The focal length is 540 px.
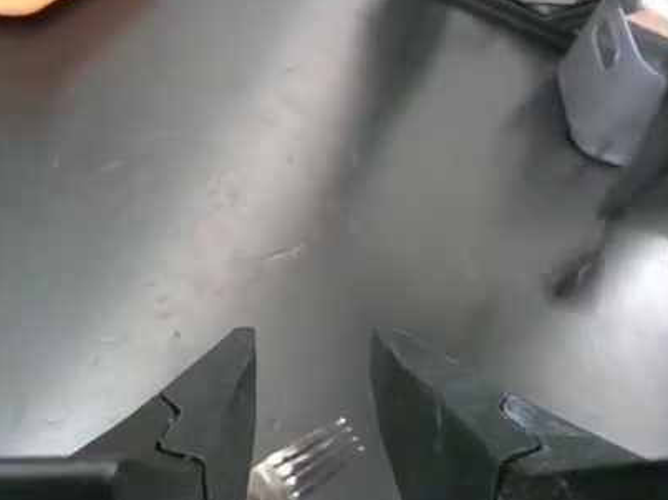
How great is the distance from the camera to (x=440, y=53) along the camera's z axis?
486 millimetres

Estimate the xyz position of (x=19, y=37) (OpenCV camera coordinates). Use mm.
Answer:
(-217, -148, 346)

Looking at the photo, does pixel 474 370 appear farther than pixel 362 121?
No

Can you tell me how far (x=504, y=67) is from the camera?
505 mm

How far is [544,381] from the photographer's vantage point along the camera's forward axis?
1.067 ft

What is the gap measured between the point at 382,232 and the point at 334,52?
0.18m

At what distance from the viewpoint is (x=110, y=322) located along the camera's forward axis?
0.26 meters

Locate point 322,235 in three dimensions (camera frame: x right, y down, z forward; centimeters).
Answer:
(-0.8, -0.9, 33.2)

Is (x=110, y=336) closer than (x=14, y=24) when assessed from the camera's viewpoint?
Yes

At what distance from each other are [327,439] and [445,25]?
0.41 meters

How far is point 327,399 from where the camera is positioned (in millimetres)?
275

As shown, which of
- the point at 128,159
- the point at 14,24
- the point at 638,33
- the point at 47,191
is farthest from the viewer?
the point at 638,33

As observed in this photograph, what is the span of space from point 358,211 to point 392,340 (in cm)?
25.6

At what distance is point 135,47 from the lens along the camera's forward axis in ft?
1.23

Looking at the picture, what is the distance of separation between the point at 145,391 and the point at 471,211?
0.25m

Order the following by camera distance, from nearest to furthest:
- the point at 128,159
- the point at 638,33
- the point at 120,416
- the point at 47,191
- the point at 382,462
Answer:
the point at 120,416 → the point at 382,462 → the point at 47,191 → the point at 128,159 → the point at 638,33

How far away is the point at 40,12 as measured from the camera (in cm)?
36.7

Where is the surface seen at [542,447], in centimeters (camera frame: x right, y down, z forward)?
(2.3, 2.2, 6.3)

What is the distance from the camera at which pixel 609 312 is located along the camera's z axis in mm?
374

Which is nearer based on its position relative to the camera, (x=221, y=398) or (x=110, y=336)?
(x=221, y=398)

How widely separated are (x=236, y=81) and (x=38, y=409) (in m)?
0.26

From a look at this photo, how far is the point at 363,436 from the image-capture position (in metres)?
0.27

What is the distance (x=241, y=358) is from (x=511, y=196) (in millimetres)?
356
